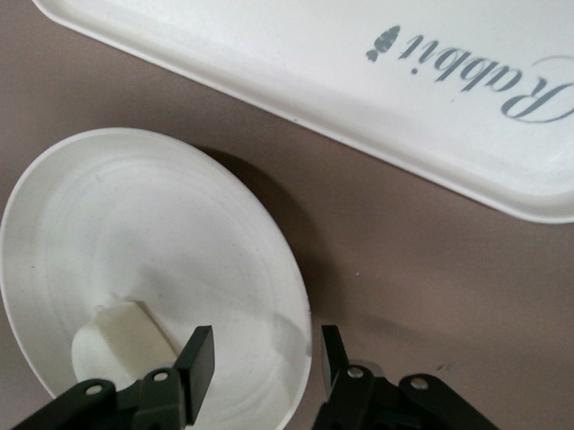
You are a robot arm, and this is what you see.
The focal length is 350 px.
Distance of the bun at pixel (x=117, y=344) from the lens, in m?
About 0.189 m from the camera.

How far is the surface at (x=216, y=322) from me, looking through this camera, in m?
It's roughly 0.199 m from the lens.

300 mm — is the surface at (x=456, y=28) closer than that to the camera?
yes

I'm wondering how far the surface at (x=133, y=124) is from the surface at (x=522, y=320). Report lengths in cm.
Straight line: 22.6 cm.

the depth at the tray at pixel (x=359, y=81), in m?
Around 0.157 m.

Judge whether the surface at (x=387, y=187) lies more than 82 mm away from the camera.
yes

